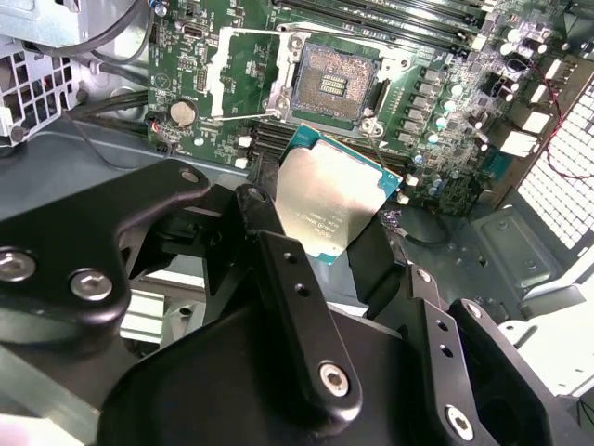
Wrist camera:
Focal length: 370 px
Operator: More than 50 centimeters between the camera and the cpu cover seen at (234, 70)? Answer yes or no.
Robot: No.
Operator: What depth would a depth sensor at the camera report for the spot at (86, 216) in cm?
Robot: 7 centimeters.
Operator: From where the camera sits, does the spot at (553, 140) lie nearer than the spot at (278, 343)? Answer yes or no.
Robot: No.
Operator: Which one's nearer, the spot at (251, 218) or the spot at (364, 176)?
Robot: The spot at (251, 218).
